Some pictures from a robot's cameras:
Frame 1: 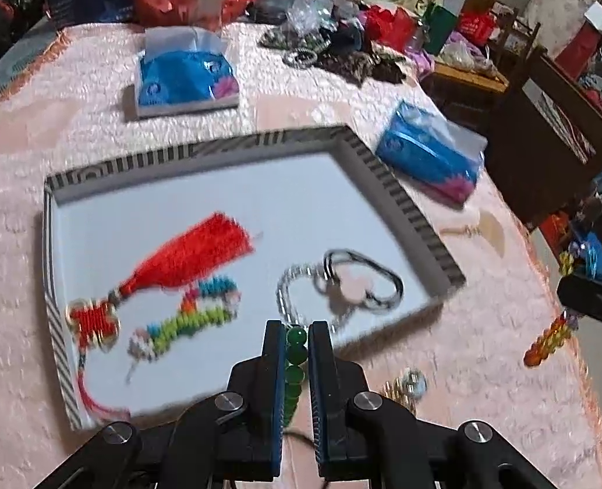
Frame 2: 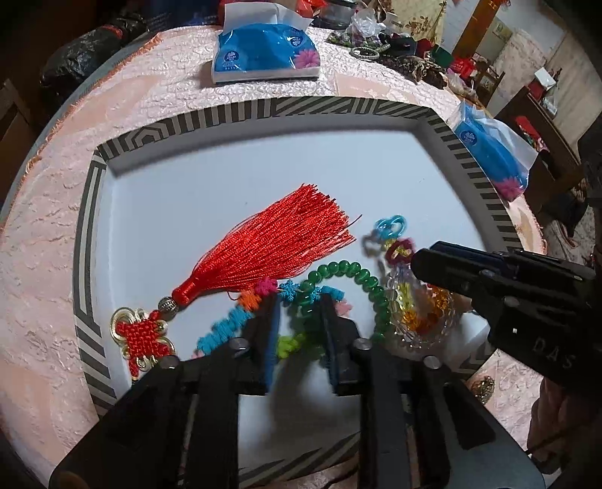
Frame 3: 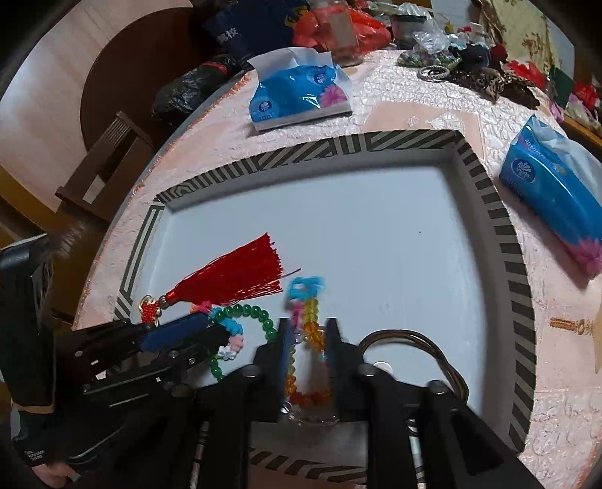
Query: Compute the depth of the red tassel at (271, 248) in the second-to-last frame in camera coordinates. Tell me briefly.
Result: I'd say 13.9 cm.
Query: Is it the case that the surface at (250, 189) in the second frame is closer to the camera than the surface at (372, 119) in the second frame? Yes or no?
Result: yes
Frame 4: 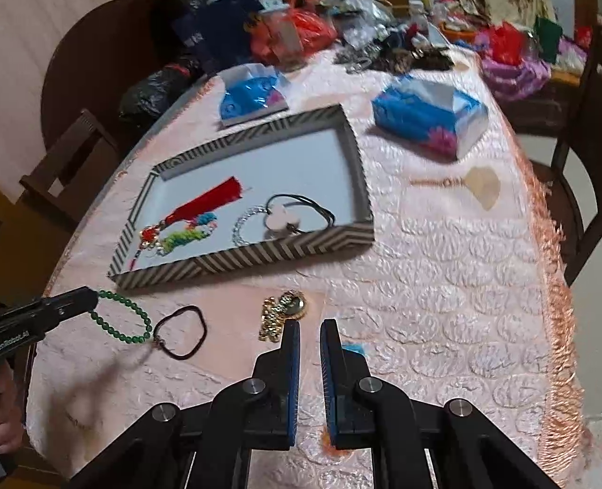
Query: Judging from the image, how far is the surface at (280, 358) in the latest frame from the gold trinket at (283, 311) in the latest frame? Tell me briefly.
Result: I get 15.8 cm.
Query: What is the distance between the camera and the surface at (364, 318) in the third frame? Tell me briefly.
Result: About 14.0 cm.
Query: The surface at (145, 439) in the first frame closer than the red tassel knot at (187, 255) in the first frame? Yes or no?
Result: yes
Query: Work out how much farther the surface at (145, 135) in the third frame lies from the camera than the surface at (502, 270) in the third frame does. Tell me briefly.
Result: About 52.6 cm further away.
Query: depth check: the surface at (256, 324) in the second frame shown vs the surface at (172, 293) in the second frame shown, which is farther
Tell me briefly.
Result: That's the surface at (172, 293) in the second frame shown.
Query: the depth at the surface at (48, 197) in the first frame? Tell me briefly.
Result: About 26.3 cm.
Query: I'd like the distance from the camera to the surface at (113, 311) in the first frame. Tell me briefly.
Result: Approximately 24.3 cm.
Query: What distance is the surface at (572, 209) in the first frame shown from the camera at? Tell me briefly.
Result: Close to 170.9 cm.
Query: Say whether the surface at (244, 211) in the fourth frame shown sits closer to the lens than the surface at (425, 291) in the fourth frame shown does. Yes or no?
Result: no
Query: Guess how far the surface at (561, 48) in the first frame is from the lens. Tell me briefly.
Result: 242.5 cm or so.
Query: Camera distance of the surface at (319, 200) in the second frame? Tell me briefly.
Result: Approximately 15.7 cm.
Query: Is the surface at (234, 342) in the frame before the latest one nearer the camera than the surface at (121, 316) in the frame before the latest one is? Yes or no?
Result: yes
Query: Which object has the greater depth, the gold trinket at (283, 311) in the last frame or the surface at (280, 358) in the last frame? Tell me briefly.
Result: I'd go with the gold trinket at (283, 311) in the last frame.
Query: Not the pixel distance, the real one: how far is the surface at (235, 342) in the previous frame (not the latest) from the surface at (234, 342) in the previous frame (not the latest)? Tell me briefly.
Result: It's about 0.1 cm.
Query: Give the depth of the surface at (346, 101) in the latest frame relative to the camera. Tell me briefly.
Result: It's roughly 45.8 cm from the lens.
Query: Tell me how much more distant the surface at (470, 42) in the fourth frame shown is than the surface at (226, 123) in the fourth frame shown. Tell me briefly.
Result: I'd say 65.3 cm.
